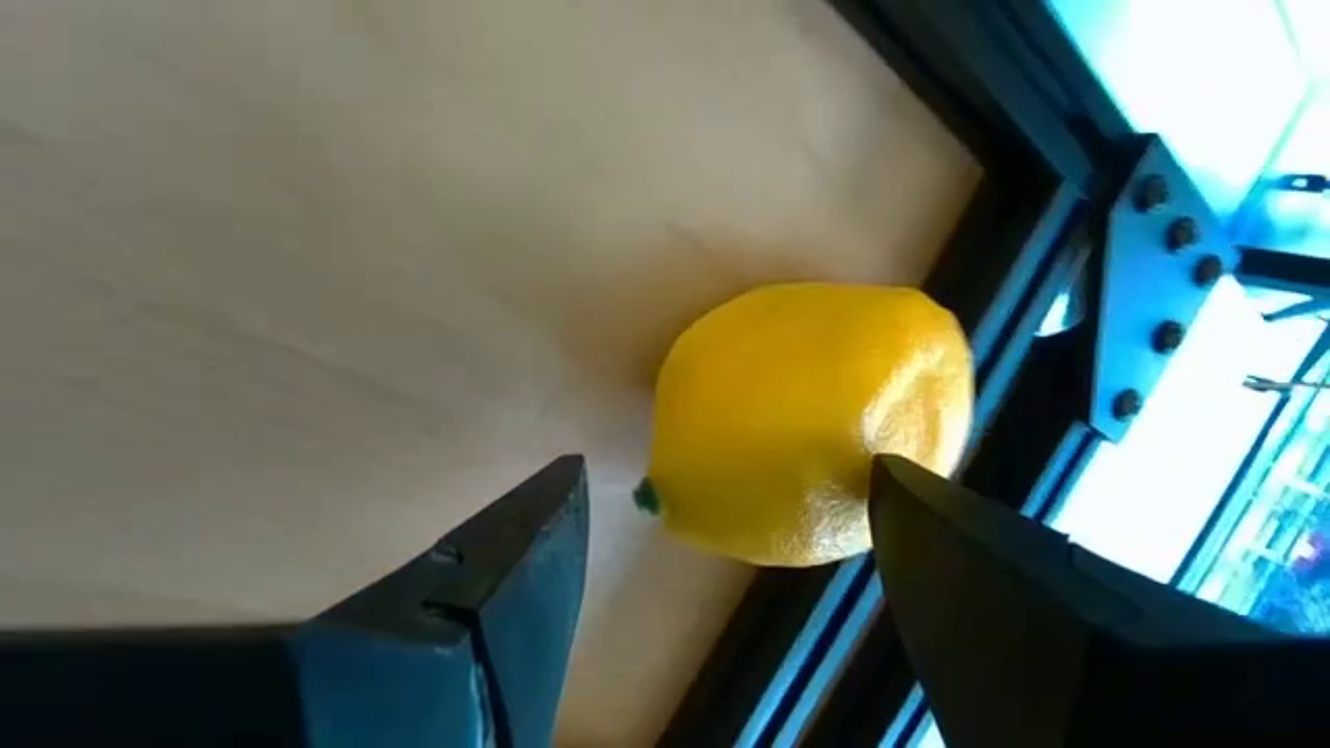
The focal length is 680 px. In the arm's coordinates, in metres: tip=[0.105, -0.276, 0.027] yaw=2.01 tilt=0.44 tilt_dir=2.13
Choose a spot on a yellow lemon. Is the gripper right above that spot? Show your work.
Yellow lemon: at (815, 424)
Where the gripper would land: (728, 485)
Offset right in the image ≈ 0.013 m
Offset up in the image ≈ 0.011 m
Image right, in the arm's axes = (cos(yaw), sin(yaw)) = (cos(2.01), sin(2.01)) = (-0.425, 0.905)
Image up, in the arm's axes = (-sin(yaw), cos(yaw)) = (-0.905, -0.425)
Move = offset right · image right + offset up · image up = 0.013 · (-0.425, 0.905) + 0.011 · (-0.905, -0.425) = (-0.015, 0.007) m
New position = tip + move = (0.105, -0.276) + (-0.015, 0.007) = (0.090, -0.269) m
Length of the move = √((-0.015)² + 0.007²) = 0.017 m
Lined up (within 0.02 m)? 0.017 < 0.02, so yes
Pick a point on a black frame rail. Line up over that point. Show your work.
Black frame rail: at (1050, 250)
Where the gripper would land: (728, 485)
Offset right in the image ≈ 0.093 m
Offset up in the image ≈ 0.031 m
Image right, in the arm's axes = (cos(yaw), sin(yaw)) = (cos(2.01), sin(2.01)) = (-0.425, 0.905)
Image up, in the arm's axes = (-sin(yaw), cos(yaw)) = (-0.905, -0.425)
Move = offset right · image right + offset up · image up = 0.093 · (-0.425, 0.905) + 0.031 · (-0.905, -0.425) = (-0.068, 0.071) m
New position = tip + move = (0.105, -0.276) + (-0.068, 0.071) = (0.037, -0.205) m
Length of the move = √((-0.068)² + 0.071²) = 0.098 m
Already lined up (within 0.02 m)? 0.098 ≥ 0.02, so no
